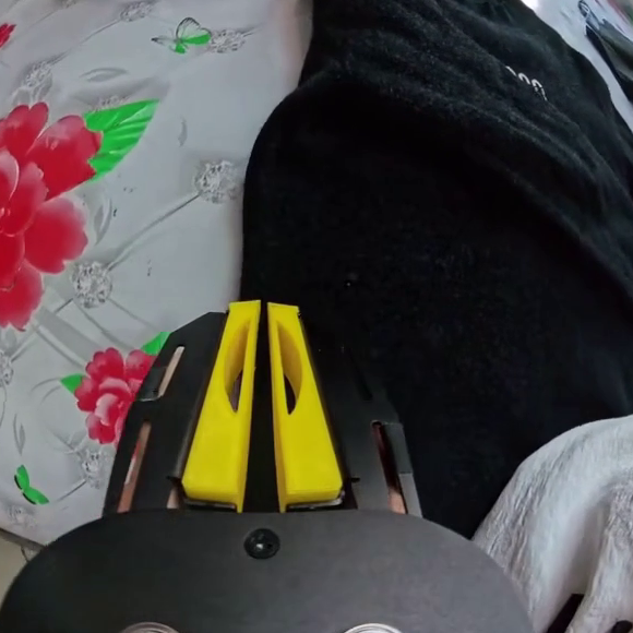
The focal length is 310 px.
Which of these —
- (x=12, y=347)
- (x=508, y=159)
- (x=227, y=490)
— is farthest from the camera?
(x=508, y=159)

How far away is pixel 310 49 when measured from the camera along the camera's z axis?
0.176 m

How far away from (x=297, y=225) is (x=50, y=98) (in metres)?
0.229

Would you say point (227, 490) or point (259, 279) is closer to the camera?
point (227, 490)

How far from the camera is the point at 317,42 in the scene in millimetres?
170

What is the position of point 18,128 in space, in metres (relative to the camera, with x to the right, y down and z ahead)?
(-0.230, -0.150, 0.135)

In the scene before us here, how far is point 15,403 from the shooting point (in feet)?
0.467

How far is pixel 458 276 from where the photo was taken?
0.615 ft

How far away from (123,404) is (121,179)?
145mm

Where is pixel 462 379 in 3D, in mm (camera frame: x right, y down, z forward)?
(95, 41, 187)

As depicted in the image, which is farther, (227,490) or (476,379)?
(476,379)

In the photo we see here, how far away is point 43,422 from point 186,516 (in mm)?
190

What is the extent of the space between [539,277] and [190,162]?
0.859 feet

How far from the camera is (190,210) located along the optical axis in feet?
0.552

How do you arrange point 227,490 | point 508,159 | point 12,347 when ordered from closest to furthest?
1. point 227,490
2. point 12,347
3. point 508,159

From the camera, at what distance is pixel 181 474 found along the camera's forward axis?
0.197 ft

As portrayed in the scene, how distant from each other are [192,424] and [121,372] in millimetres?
125

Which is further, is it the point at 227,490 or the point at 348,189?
the point at 348,189

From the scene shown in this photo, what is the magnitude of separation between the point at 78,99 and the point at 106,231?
0.394 feet

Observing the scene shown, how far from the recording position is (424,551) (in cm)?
4.8

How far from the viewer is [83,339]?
155 mm

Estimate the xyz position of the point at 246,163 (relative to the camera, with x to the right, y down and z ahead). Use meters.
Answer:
(-0.042, -0.097, 0.175)

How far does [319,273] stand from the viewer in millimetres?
173
